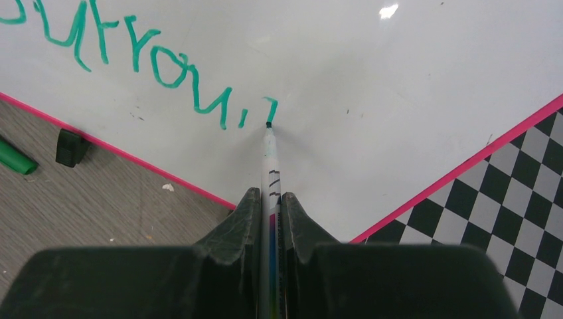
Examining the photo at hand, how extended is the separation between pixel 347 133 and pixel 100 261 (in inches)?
6.25

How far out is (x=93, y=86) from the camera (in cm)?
18.8

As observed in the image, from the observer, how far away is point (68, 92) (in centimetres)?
19.5

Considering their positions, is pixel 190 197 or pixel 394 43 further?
pixel 190 197

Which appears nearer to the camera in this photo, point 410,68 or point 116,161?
point 410,68

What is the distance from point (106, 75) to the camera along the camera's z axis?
181 mm

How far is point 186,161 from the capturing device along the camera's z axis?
217 mm

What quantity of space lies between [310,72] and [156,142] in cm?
12.5

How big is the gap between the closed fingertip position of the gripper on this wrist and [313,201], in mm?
76

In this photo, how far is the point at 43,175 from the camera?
0.761ft

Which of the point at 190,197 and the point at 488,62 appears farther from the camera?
the point at 190,197

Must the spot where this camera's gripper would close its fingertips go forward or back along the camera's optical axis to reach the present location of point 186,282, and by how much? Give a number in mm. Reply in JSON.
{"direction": "back", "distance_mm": 115}

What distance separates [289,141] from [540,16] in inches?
5.23

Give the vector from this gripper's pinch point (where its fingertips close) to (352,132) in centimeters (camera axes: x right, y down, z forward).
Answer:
(4.8, -3.7, 2.5)

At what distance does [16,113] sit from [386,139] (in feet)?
0.929

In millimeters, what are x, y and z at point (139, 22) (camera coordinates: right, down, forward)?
(-75, -76, 155)

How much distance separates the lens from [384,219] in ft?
0.715

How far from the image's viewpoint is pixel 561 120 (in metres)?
0.355

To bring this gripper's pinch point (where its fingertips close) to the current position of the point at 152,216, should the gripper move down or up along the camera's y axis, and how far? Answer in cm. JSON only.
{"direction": "down", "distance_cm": 2.9}

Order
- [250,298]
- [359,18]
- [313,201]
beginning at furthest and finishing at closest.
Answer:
1. [313,201]
2. [359,18]
3. [250,298]

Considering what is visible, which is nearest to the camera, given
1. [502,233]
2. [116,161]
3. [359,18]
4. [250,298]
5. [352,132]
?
[250,298]

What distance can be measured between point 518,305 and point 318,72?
373 mm

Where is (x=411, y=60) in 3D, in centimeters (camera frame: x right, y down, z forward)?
(6.7, -5.1, 14.2)

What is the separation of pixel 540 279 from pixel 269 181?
1.279 feet

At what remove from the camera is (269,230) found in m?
0.118

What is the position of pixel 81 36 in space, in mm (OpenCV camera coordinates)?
(-115, -74, 167)

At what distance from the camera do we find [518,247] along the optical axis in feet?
1.079
